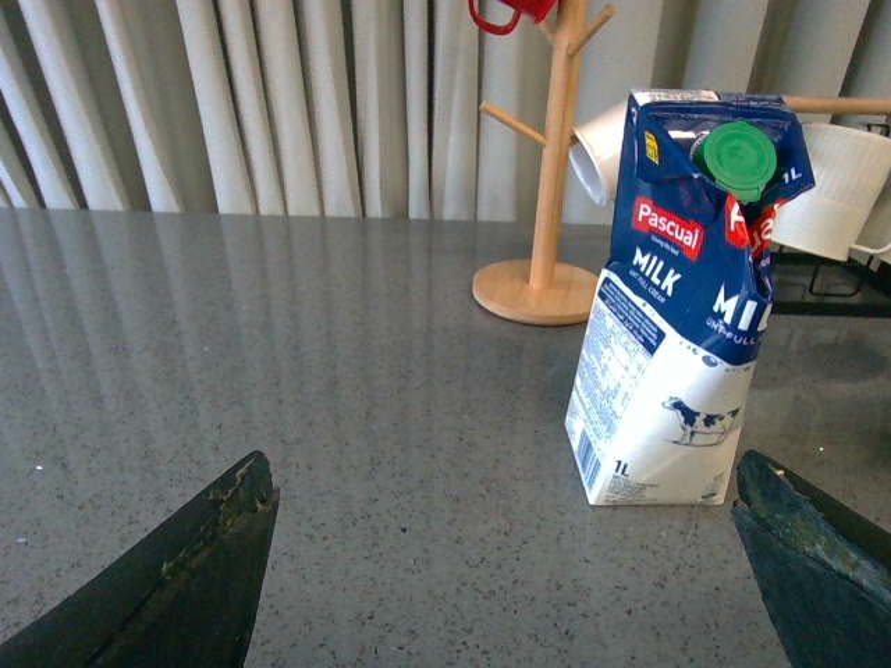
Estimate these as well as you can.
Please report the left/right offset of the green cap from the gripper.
10.8 cm right.

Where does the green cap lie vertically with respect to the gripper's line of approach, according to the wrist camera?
2.5 cm up.

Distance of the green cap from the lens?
21.8 cm.

